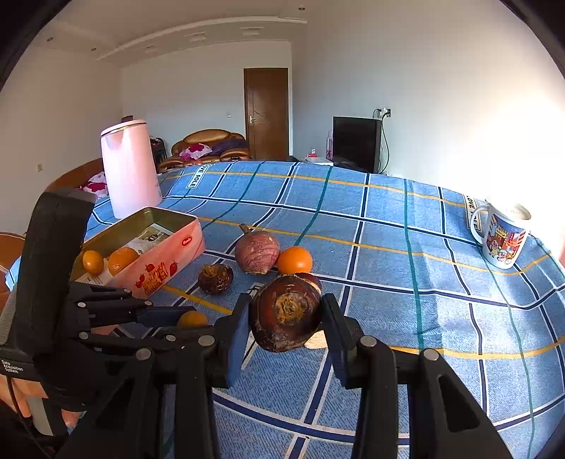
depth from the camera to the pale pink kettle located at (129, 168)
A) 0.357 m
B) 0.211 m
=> A
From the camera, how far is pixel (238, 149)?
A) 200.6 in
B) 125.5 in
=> B
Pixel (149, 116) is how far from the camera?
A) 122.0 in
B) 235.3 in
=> A
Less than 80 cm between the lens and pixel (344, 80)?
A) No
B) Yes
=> A
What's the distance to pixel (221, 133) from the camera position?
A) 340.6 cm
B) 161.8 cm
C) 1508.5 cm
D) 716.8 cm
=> A
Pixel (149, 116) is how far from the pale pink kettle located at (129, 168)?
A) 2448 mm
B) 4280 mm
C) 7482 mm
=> B
